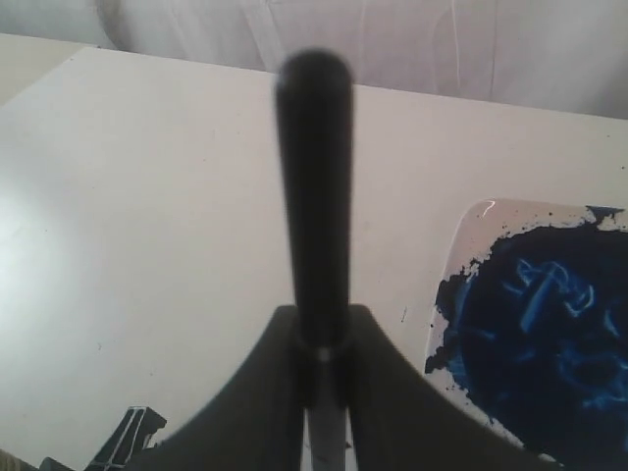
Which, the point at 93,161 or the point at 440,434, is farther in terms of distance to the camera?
the point at 93,161

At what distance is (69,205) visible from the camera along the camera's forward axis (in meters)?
0.642

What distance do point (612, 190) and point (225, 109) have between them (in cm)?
50.6

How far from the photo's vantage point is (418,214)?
0.490m

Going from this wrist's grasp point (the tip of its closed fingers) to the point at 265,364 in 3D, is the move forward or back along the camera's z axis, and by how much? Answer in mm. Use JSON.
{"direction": "back", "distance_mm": 30}

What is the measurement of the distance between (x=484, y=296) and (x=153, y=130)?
53.6 cm

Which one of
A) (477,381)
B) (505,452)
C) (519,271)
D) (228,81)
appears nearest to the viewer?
(505,452)

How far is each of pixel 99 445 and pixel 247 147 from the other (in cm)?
37.7

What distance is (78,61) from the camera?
38.82 inches

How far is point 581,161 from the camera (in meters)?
0.493

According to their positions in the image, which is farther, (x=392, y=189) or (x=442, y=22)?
(x=442, y=22)

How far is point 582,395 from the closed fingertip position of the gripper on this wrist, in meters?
0.298

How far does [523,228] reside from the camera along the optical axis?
0.441 m

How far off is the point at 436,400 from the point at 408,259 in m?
0.385

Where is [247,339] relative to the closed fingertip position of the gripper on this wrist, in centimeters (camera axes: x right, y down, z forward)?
(-6.0, 7.9, 31.6)

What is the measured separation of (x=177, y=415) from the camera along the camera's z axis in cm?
40.1

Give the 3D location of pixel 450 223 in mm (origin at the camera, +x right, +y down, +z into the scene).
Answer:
(134, 9, 471)

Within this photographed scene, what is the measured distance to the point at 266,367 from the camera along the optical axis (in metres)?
0.089

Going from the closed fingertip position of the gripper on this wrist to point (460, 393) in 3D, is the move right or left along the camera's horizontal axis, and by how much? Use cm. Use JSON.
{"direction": "right", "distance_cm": 10.4}

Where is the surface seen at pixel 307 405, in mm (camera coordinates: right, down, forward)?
(-1, 42, 107)

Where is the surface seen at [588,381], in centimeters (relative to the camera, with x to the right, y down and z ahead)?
(19.3, 11.7, 34.2)

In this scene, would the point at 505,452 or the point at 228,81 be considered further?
the point at 228,81

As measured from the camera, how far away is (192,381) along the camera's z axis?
0.419 metres

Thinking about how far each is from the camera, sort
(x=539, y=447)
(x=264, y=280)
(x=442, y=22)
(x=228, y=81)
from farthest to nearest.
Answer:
(x=228, y=81)
(x=442, y=22)
(x=264, y=280)
(x=539, y=447)

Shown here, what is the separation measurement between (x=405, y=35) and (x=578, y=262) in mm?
427

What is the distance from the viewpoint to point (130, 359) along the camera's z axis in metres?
0.450

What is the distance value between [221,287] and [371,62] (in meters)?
0.463
